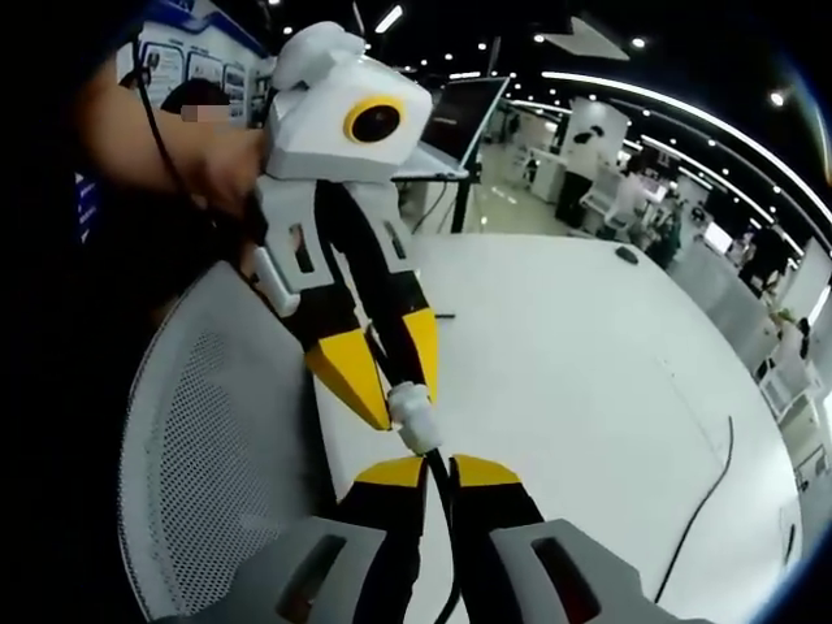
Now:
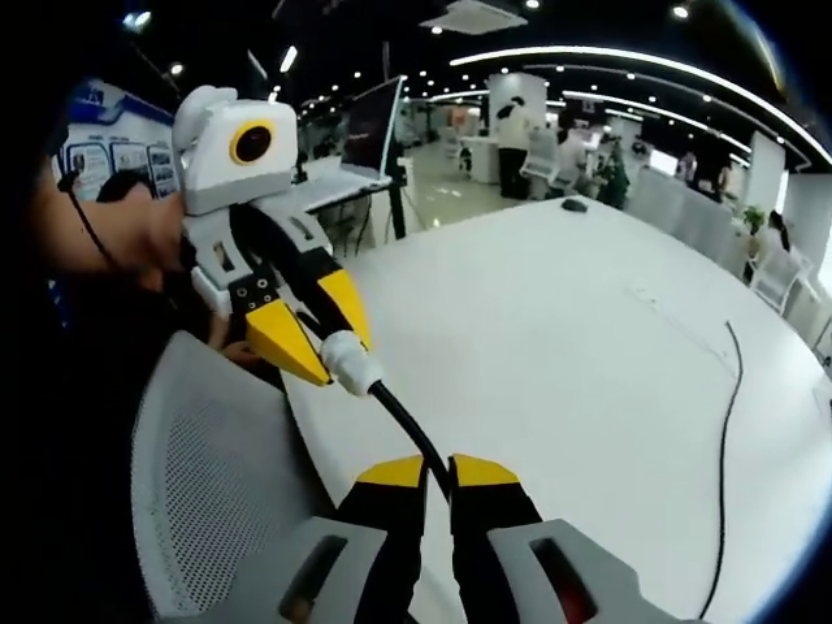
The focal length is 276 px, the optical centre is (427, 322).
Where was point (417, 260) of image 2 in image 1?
[470, 259]
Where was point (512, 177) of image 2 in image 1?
[571, 203]
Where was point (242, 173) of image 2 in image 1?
moved
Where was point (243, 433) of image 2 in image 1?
[259, 388]
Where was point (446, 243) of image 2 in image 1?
[500, 252]
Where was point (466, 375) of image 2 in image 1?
[491, 392]
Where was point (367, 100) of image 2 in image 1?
[462, 88]
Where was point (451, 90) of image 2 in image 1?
[535, 99]
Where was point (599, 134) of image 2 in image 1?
[665, 189]
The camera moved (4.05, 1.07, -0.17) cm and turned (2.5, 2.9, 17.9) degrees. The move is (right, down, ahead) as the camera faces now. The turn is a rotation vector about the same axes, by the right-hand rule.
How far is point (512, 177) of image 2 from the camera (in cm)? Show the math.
Match in image 1: (571, 203)
Lens distortion: too large to triangulate
Depth ~ 298.4 cm
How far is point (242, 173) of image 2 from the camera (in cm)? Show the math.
Match in image 1: it moved, so can't triangulate
Depth ~ 11.7 cm
